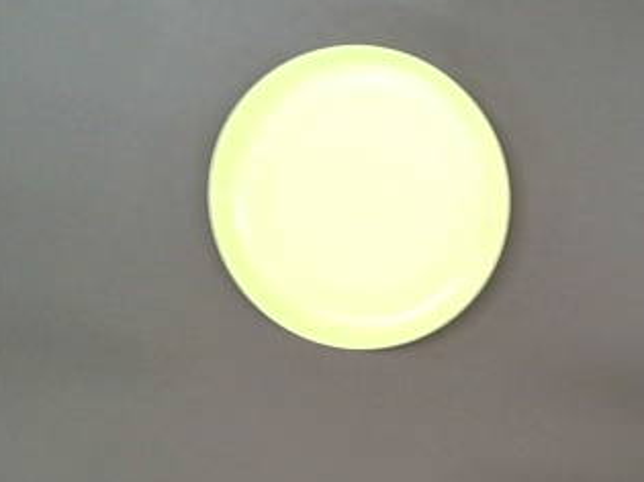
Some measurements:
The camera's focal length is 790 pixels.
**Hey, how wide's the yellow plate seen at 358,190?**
It's about 18.7 cm across.

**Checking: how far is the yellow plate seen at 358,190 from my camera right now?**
I'd say 49.9 cm.

